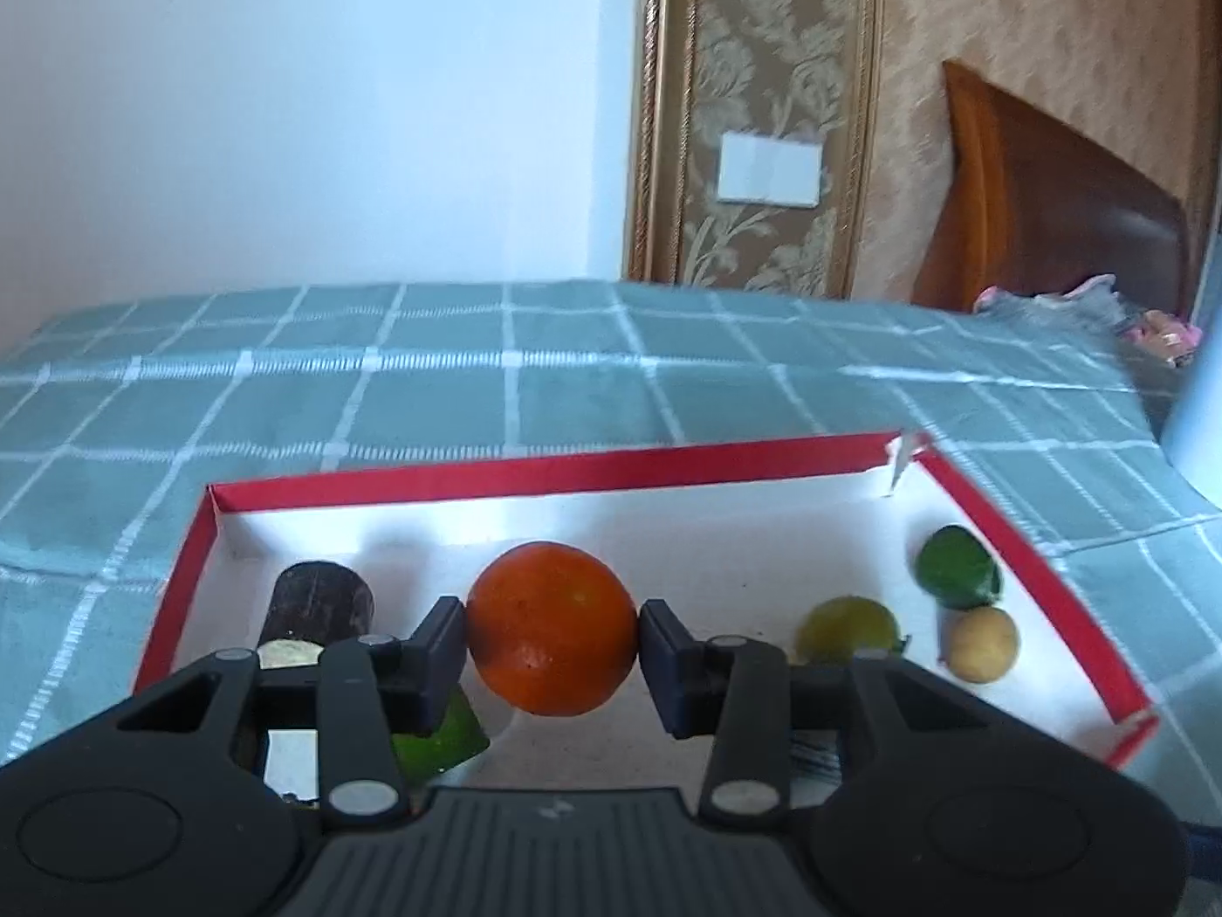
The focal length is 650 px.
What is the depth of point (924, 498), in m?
0.275
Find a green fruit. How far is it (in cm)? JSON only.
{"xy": [957, 572], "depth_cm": 21.4}
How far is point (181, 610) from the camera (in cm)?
18.5
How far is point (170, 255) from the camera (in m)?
0.664
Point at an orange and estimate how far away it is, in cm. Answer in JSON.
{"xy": [551, 619], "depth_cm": 13.1}
